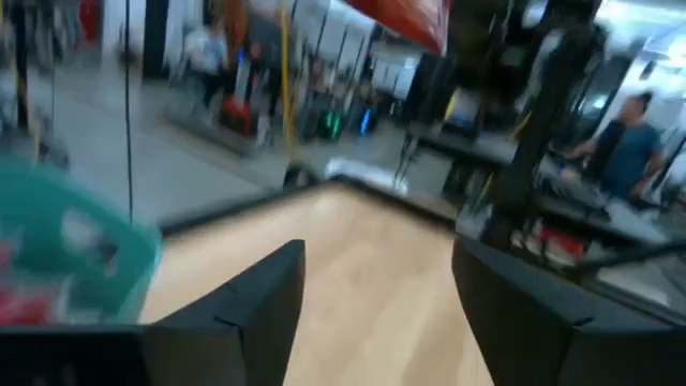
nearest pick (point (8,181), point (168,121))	Point (8,181).
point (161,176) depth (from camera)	2708 millimetres.
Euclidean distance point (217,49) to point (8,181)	4912 millimetres.
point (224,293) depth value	70 millimetres.
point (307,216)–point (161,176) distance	2524 millimetres.
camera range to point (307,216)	604 millimetres.
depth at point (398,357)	343 millimetres.
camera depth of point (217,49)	4524 millimetres.
